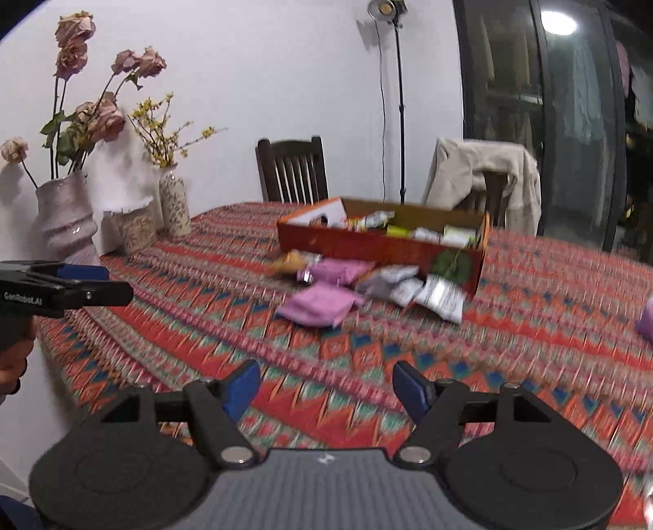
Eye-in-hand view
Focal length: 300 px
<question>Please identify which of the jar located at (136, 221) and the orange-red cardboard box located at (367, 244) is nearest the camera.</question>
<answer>the orange-red cardboard box</answer>
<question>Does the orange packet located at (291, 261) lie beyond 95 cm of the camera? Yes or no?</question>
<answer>no</answer>
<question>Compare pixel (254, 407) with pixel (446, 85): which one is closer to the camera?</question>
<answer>pixel (254, 407)</answer>
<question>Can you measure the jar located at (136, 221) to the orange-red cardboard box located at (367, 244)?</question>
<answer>55.6 cm</answer>
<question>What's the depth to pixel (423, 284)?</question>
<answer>38.8 cm</answer>
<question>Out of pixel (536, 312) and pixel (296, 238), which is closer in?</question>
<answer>pixel (536, 312)</answer>
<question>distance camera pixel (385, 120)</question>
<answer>165.4 cm</answer>
